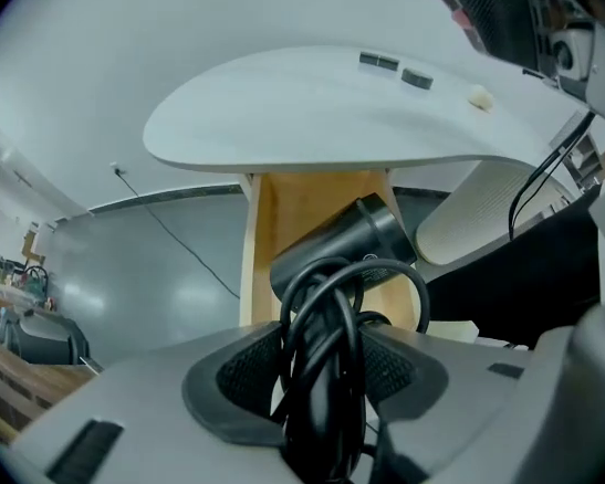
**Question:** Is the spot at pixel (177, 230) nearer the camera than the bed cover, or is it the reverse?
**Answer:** Not in this picture.

**Question:** Find the hair dryer and give the pixel.
**Answer:** (343, 249)

